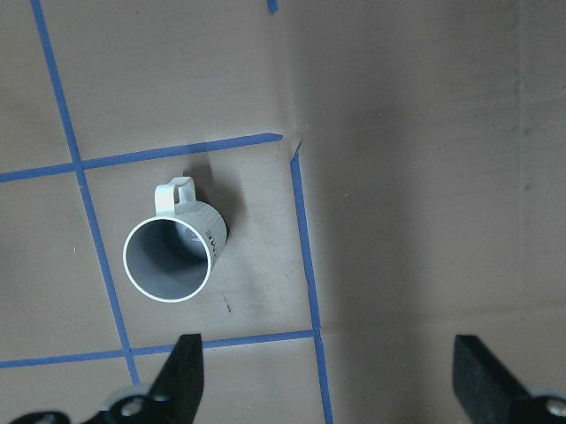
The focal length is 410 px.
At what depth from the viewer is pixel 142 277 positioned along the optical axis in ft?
1.305

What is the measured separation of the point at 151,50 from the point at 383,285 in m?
0.359

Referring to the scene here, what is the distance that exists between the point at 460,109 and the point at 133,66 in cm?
34.0

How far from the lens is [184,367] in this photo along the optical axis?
0.114m

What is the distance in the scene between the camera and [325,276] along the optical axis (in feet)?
1.573

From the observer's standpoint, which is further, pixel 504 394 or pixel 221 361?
pixel 221 361

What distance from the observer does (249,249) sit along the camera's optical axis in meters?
0.476

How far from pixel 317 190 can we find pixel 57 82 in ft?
0.980

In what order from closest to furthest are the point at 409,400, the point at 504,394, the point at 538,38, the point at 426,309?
the point at 504,394 < the point at 538,38 < the point at 426,309 < the point at 409,400

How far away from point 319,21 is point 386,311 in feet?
1.074

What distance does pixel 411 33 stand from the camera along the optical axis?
0.409 metres

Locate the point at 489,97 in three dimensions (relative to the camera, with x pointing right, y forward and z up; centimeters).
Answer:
(20.3, 42.2, 11.6)

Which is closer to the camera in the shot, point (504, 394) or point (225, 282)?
point (504, 394)

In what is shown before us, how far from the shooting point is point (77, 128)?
17.57 inches

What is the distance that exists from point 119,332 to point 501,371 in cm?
49.5

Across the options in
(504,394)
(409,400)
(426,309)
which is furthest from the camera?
(409,400)

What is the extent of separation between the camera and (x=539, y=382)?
19.89 inches

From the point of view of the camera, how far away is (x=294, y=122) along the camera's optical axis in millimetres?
436

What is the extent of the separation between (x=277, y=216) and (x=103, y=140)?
0.207 metres

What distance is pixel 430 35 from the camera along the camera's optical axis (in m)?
0.409

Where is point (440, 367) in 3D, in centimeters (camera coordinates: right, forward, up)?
(18.4, 50.5, -19.1)

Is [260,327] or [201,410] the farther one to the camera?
[201,410]

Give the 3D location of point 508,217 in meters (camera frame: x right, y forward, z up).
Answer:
(0.239, 0.453, -0.007)
